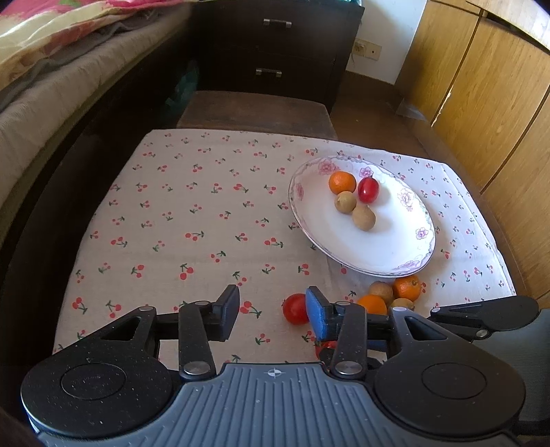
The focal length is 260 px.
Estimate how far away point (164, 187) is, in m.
0.285
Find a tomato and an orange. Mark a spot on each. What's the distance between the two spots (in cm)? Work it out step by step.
Tomato: pixel (369, 188), depth ~ 30.4 cm
Orange: pixel (340, 182), depth ~ 29.4 cm
Difference in the image plane ~ 4.1 cm
Depth difference = 30.4 - 29.4 = 1.0 cm
Straight-line distance = sqrt(difference in the image plane**2 + depth difference**2) = sqrt(4.1**2 + 1.0**2) = 4.2 cm
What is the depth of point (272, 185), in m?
0.321
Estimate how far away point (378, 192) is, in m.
0.308
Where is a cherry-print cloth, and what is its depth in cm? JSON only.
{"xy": [195, 216], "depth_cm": 26.8}
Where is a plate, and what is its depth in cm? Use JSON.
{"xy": [399, 244], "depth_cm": 28.2}
